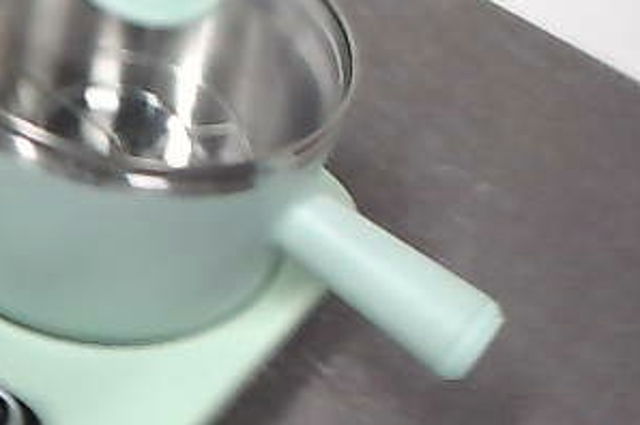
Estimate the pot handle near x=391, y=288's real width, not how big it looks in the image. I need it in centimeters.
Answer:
About 2.9 centimeters.
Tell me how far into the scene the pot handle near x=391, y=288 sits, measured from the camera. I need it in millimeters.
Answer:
324 millimeters or so.
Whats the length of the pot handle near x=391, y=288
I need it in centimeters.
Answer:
around 8.1 centimeters
